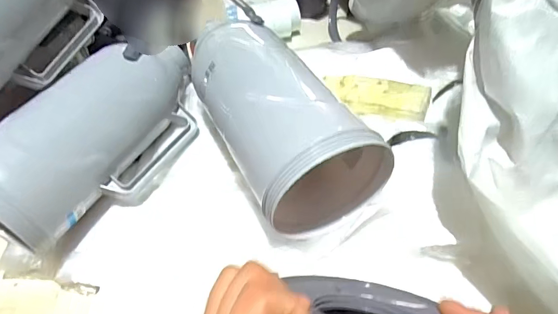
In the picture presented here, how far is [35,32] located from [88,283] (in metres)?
0.335

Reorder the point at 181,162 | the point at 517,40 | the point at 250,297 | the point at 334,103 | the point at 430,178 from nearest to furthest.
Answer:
the point at 250,297 < the point at 517,40 < the point at 334,103 < the point at 430,178 < the point at 181,162

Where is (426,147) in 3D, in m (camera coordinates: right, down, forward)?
(0.204, -0.013, 0.570)

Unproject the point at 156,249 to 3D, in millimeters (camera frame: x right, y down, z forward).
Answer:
(-162, 124, 547)

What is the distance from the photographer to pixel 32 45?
21.54 inches

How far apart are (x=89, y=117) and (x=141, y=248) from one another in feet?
0.618

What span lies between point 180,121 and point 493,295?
18.96 inches

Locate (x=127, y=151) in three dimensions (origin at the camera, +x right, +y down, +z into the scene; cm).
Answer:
(-21.3, -0.8, 57.8)

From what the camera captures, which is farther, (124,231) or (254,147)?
(124,231)

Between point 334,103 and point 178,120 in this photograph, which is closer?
point 334,103

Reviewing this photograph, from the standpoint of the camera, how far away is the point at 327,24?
36.83 inches

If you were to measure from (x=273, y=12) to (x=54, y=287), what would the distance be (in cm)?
63.1

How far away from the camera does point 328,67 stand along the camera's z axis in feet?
2.295

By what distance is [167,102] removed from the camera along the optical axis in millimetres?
627

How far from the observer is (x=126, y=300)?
0.518 meters

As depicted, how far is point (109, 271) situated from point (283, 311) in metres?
0.396

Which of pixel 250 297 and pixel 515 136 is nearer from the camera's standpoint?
pixel 250 297

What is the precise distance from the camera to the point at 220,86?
1.724ft

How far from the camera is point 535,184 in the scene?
0.423 metres

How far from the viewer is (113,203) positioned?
582mm

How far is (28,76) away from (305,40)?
0.558 m

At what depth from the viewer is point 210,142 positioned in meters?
0.618

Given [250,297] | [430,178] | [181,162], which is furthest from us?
[181,162]
